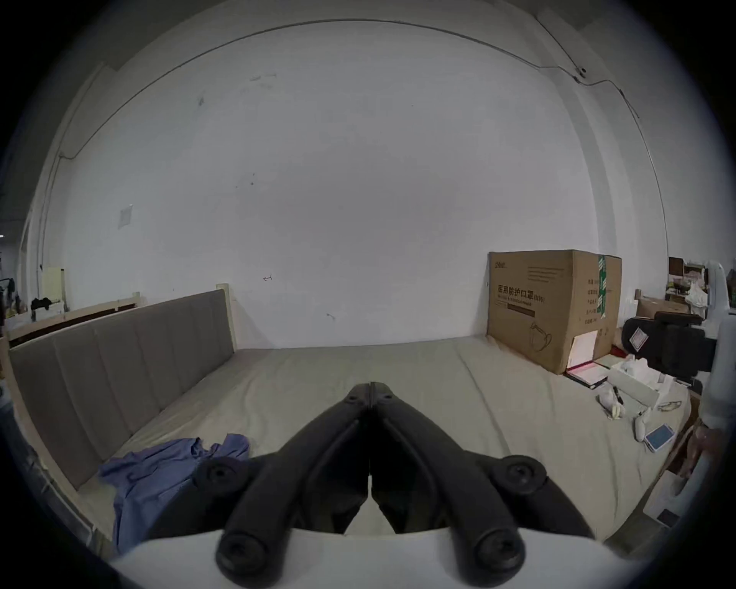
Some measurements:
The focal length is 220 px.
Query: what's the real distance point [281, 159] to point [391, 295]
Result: 97.7 cm
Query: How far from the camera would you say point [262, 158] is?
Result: 98.9 cm
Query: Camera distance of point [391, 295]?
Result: 114.5 cm
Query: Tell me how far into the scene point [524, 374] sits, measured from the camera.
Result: 67.7 cm
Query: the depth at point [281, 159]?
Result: 100.1 cm
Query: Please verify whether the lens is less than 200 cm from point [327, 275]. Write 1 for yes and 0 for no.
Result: 1
